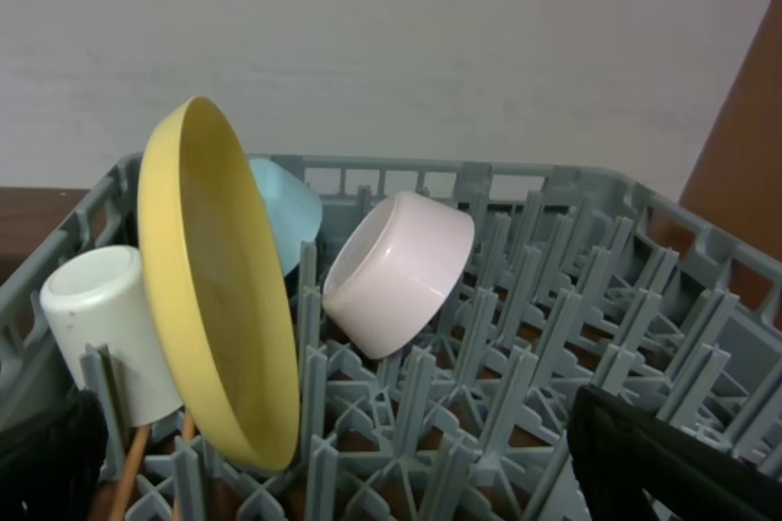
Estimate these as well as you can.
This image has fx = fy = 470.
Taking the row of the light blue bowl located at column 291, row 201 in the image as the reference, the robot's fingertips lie below it.
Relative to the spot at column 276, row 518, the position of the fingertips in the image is higher.
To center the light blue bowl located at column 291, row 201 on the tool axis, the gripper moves 2.8cm left and 3.3cm down.
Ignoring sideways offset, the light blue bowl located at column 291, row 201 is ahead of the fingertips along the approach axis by 25.6cm.
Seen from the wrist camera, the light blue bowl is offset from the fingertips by 2.8cm left.
